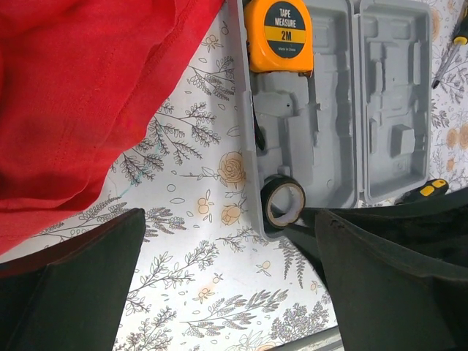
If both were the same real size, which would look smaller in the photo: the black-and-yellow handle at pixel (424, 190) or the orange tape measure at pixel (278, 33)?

the black-and-yellow handle

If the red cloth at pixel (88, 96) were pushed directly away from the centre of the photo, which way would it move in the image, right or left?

left

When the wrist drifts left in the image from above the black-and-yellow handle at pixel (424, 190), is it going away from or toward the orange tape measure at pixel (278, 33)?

toward

